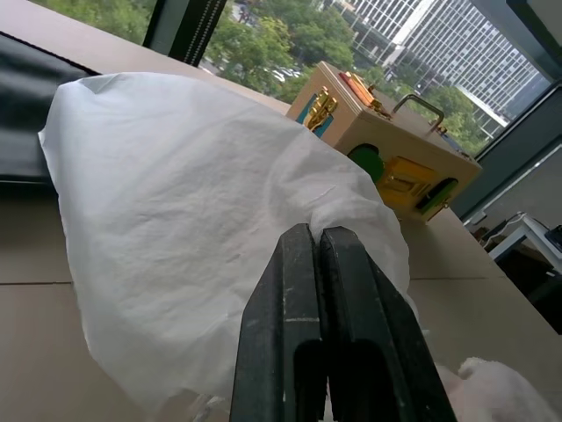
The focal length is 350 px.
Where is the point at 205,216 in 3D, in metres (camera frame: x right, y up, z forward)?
(-0.028, -0.002, 0.131)

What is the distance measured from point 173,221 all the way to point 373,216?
0.07m

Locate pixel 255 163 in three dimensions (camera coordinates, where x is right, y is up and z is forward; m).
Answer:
(-0.010, 0.020, 0.139)

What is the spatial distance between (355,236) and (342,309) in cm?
2.3

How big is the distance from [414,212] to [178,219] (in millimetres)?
476

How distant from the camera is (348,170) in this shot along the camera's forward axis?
127 millimetres

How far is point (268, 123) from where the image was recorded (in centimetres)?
15.0

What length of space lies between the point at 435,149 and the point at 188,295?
1.381ft

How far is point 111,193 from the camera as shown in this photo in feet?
0.48

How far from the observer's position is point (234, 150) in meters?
0.14

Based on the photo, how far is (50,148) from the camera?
218 mm

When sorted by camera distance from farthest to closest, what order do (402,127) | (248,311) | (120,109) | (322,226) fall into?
(402,127), (120,109), (322,226), (248,311)

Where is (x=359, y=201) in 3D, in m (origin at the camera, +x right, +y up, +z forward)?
(0.025, 0.003, 0.108)

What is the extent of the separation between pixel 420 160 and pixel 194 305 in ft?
1.36

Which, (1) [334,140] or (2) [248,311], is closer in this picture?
(2) [248,311]

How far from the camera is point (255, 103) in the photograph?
0.545 ft

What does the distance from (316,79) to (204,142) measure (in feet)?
1.18

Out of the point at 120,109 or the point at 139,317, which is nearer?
the point at 139,317

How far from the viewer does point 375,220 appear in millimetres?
111

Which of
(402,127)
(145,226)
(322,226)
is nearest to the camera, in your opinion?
(322,226)

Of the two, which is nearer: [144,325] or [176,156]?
[144,325]

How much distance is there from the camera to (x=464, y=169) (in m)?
0.51

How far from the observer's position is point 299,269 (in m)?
0.07
